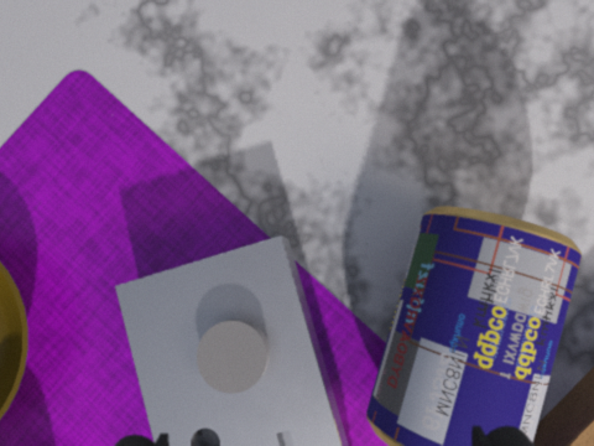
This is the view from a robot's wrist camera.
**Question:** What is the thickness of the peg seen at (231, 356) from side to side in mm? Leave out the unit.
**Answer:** 35

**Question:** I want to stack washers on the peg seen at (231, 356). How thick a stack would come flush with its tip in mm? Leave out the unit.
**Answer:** 10

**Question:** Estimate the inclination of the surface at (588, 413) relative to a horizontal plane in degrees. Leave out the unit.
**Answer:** 89

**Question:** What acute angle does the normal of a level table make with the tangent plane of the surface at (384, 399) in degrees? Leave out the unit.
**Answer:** 25

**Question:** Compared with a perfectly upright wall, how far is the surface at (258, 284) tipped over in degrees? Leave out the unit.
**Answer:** 90

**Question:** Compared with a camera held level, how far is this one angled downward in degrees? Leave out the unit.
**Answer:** 82

